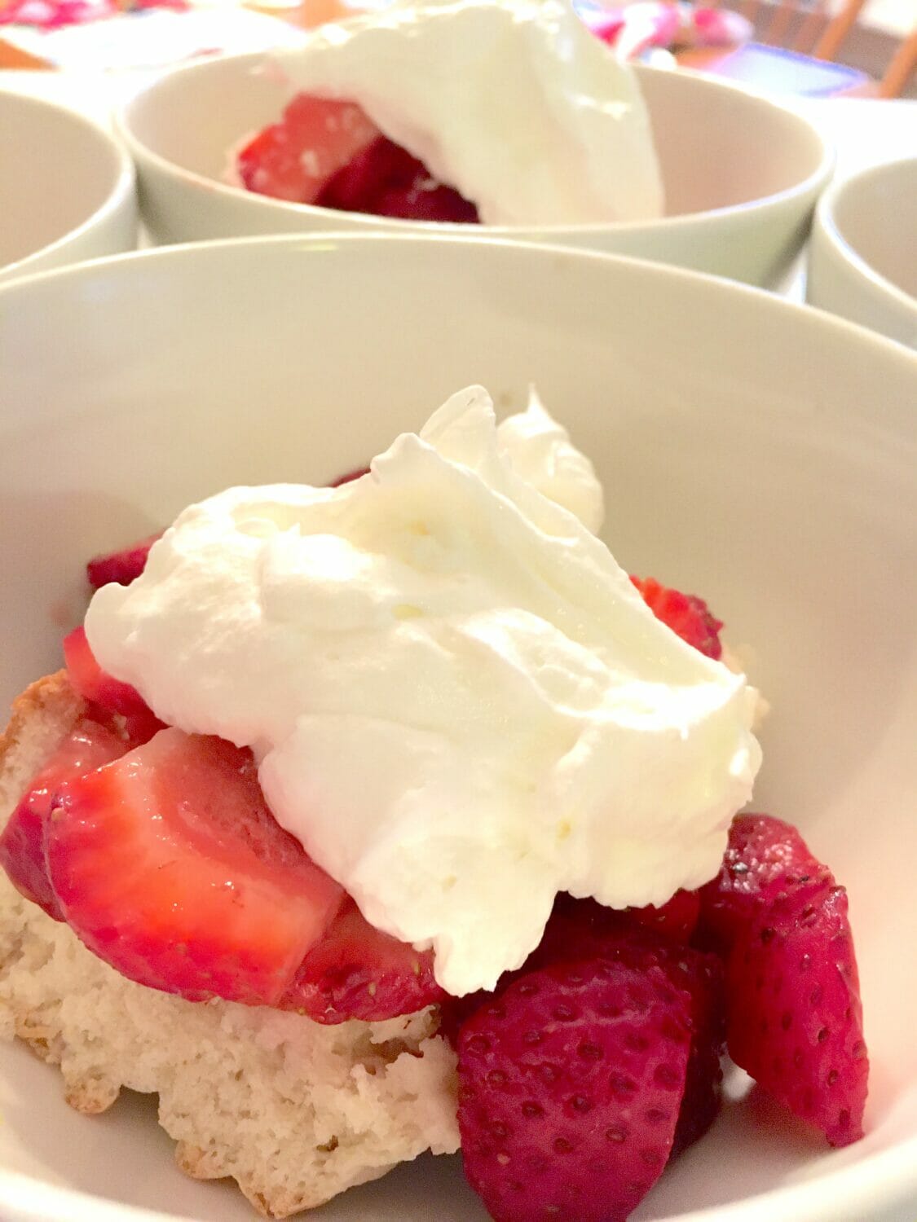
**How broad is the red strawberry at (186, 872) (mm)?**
27 millimeters

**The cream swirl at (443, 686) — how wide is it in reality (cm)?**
7.6 centimeters

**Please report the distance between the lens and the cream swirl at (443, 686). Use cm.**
22.1 centimeters

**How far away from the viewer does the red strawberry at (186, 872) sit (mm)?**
218 millimeters

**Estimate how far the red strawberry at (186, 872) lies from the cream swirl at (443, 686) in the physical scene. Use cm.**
3.7 centimeters

